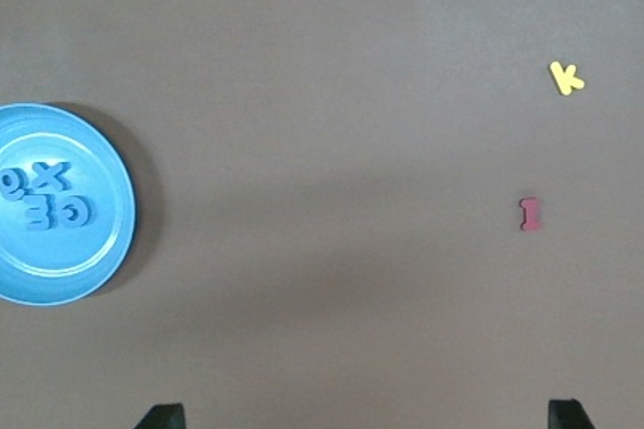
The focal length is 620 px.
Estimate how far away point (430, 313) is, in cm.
62.0
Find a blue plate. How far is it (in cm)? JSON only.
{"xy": [32, 191], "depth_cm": 60.7}
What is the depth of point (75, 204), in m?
0.607
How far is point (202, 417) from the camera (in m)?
0.641
